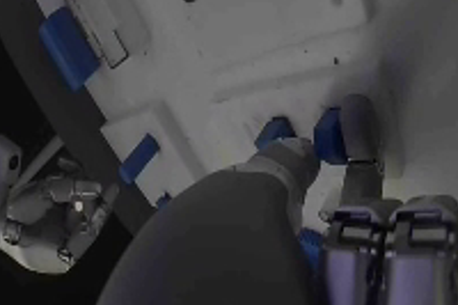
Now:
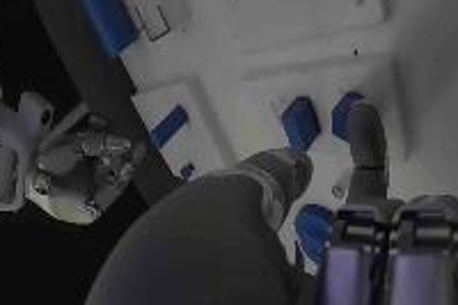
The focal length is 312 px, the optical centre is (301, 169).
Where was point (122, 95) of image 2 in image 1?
[91, 127]
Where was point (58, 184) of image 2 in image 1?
[29, 233]
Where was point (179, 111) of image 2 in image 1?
[149, 140]
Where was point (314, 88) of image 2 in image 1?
[291, 105]
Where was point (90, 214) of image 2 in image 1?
[63, 263]
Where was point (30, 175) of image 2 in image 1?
[0, 225]
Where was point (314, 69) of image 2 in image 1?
[290, 84]
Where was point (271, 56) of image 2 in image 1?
[240, 73]
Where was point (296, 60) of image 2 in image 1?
[269, 76]
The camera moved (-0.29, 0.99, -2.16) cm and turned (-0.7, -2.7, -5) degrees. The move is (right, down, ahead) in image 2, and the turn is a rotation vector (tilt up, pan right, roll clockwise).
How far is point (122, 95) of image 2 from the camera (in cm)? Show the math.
Match in image 1: (91, 127)
Lens distortion: too large to triangulate
Estimated depth ≈ 40.8 cm
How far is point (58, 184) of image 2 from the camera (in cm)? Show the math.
Match in image 1: (29, 233)
Lens distortion: too large to triangulate
Estimated depth ≈ 30.4 cm
